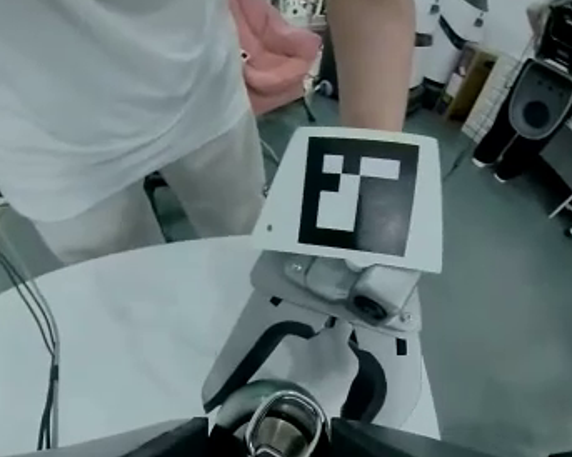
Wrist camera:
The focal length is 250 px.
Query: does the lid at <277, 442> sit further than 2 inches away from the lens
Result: yes
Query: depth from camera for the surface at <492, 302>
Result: 108.1 centimetres
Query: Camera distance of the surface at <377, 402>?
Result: 11.2 centimetres
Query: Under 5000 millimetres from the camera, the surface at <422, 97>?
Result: yes
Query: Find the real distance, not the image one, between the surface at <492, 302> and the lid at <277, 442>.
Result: 149.5 centimetres
